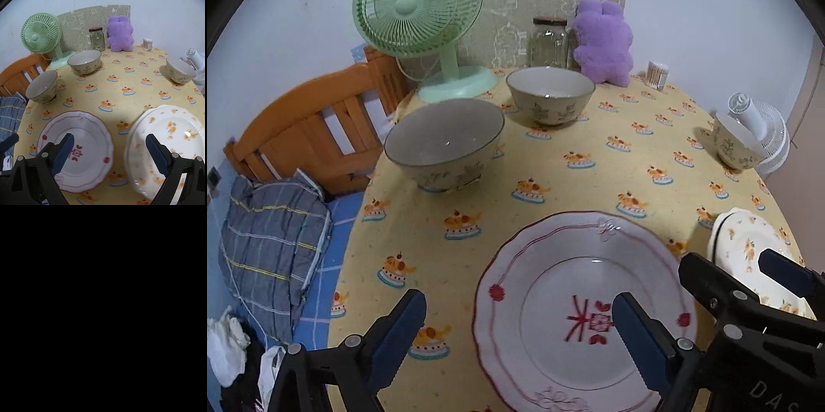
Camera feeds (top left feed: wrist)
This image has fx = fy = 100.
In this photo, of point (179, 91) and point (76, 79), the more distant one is point (76, 79).
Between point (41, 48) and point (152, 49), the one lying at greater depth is point (152, 49).
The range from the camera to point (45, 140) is 18.8 cm.
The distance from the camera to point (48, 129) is 20.1 cm.
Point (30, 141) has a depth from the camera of 21.4 cm.
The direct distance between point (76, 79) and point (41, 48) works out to 23.6 cm.
